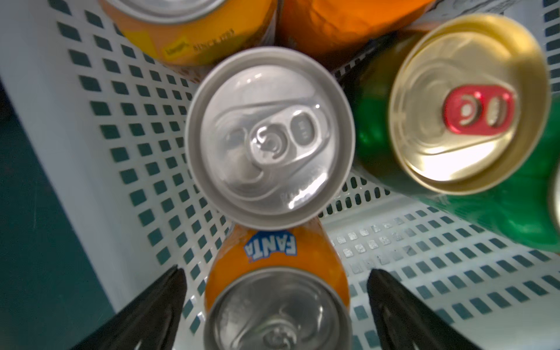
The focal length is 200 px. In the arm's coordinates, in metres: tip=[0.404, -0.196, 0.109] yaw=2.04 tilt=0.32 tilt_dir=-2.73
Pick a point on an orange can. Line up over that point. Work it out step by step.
Orange can: pixel (277, 294)
Spot straight below the gripper: (277, 280)
Error right in the image ≈ 0.000 m
Error up in the image ≈ 0.013 m (measured in the arm's xy plane; from this camera angle, the point appears below the landing spot)
Image right, in the arm's axes = (cos(yaw), sin(yaw)) = (cos(2.04), sin(2.04)) = (-0.452, 0.892)
Image up, in the arm's axes = (-sin(yaw), cos(yaw)) = (-0.892, -0.452)
Move = error right · image right + error up · image up = 0.000 · (-0.452, 0.892) + 0.013 · (-0.892, -0.452) = (-0.012, -0.006) m
Goal = tip + move = (0.404, -0.196) + (-0.012, -0.006) = (0.392, -0.202) m
Distance to move = √((-0.012)² + (-0.006)²) = 0.013 m
Lined up before the move (within 0.02 m)? 0.013 < 0.02, so yes
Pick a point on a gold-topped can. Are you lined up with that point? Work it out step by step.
Gold-topped can: pixel (450, 96)
Spot straight below the gripper: (277, 280)
Error right in the image ≈ 0.055 m
Error up in the image ≈ 0.076 m
Image right, in the arm's axes = (cos(yaw), sin(yaw)) = (cos(2.04), sin(2.04)) = (-0.452, 0.892)
Image up, in the arm's axes = (-sin(yaw), cos(yaw)) = (-0.892, -0.452)
Move = error right · image right + error up · image up = 0.055 · (-0.452, 0.892) + 0.076 · (-0.892, -0.452) = (-0.093, 0.015) m
Goal = tip + move = (0.404, -0.196) + (-0.093, 0.015) = (0.311, -0.181) m
Distance to move = √((-0.093)² + 0.015²) = 0.094 m
Lined up (within 0.02 m)? 0.094 ≥ 0.02, so no
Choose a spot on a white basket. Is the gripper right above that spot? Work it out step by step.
White basket: pixel (382, 224)
Spot straight below the gripper: (277, 280)
Error right in the image ≈ 0.099 m
Error up in the image ≈ -0.010 m (measured in the arm's xy plane; from this camera angle, the point appears above the landing spot)
Image right, in the arm's axes = (cos(yaw), sin(yaw)) = (cos(2.04), sin(2.04)) = (-0.452, 0.892)
Image up, in the arm's axes = (-sin(yaw), cos(yaw)) = (-0.892, -0.452)
Move = error right · image right + error up · image up = 0.099 · (-0.452, 0.892) + (-0.010) · (-0.892, -0.452) = (-0.036, 0.093) m
Goal = tip + move = (0.404, -0.196) + (-0.036, 0.093) = (0.368, -0.103) m
Distance to move = √((-0.036)² + 0.093²) = 0.100 m
Lined up (within 0.02 m)? 0.100 ≥ 0.02, so no
